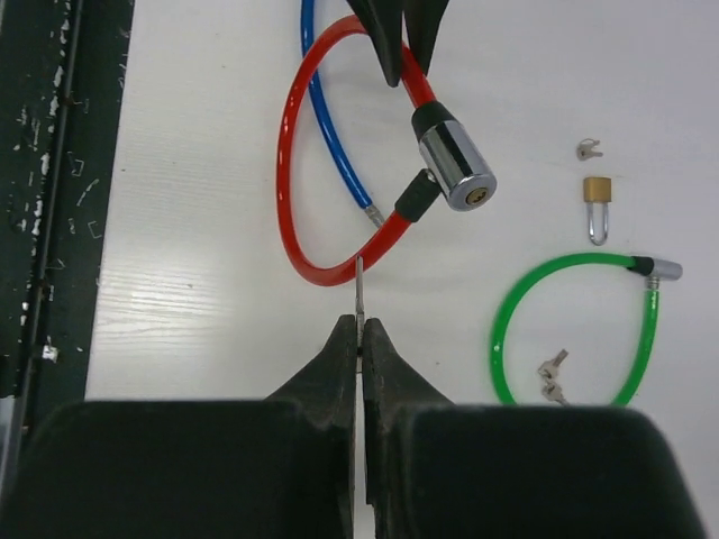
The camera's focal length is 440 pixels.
Question: Would you say the surface at (592, 368) lies more than 10 inches from where the camera is?
[a] No [b] Yes
Answer: [b]

Question: is the surface at (144, 177) behind the surface at (506, 338) depth-wise
[a] No [b] Yes
Answer: [a]

Question: How far off is the surface at (578, 19) from whoever took this picture?
[a] 19.2 inches [b] 10.0 inches
Answer: [a]

Question: Tell me the distance from the viewpoint to the surface at (564, 235).
[a] 18.4 inches [b] 8.8 inches
Answer: [a]

Question: Tell me how far into the scene the surface at (612, 385) sits, measured from the camera.
[a] 150.0 inches [b] 74.9 inches [c] 18.7 inches [d] 37.4 inches
Answer: [c]

Question: distance camera the surface at (201, 25)
[a] 47.4 inches [b] 8.2 inches [c] 14.7 inches [d] 26.4 inches
Answer: [c]

